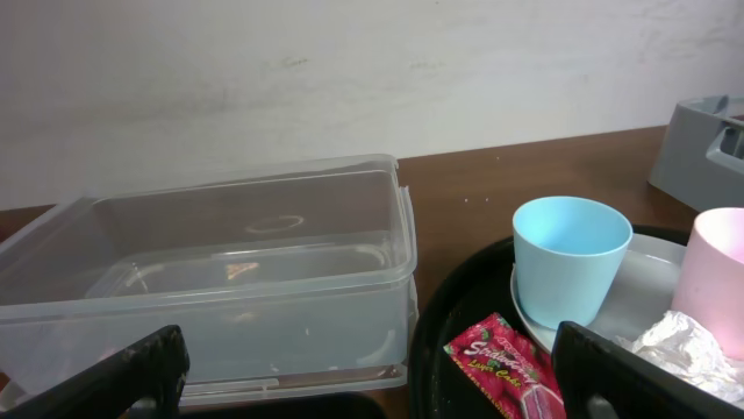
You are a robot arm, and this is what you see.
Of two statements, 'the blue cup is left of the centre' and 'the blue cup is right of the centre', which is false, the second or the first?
the first
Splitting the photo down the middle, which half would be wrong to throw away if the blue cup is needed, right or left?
right
